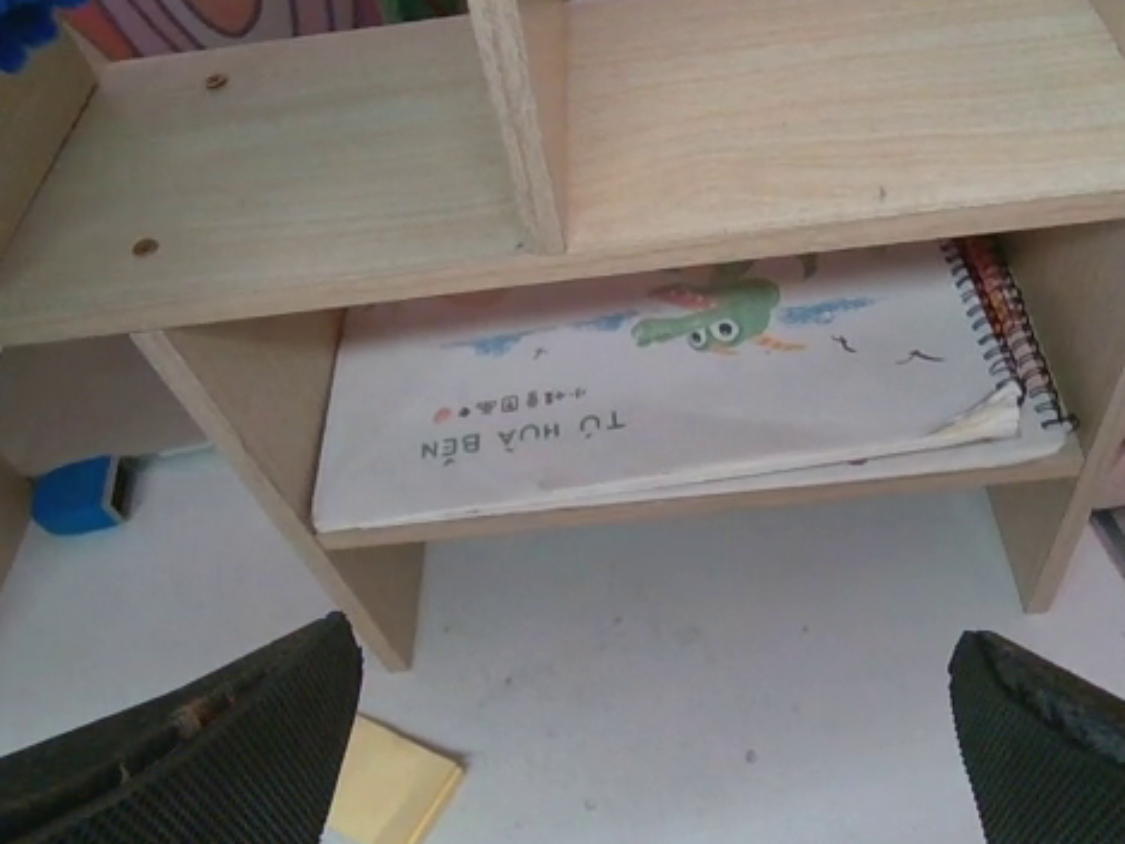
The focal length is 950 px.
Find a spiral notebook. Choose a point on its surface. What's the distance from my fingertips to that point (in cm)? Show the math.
Where the fingertips would meet: pixel (654, 645), depth ≈ 14.9 cm
Spiral notebook: pixel (862, 363), depth ≈ 38.5 cm
Ahead = object depth - fingertip depth = 38.5 - 14.9 = 23.6 cm
Right of the fingertips ≈ 8.2 cm
Down from the fingertips ≈ -8.7 cm
Straight-line distance = √(ahead² + right² + down²) = √(23.6² + 8.2² + (-8.7)²) = 26.5 cm
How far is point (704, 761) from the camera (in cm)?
44.6
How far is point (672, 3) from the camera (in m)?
0.350
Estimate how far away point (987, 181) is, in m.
0.275
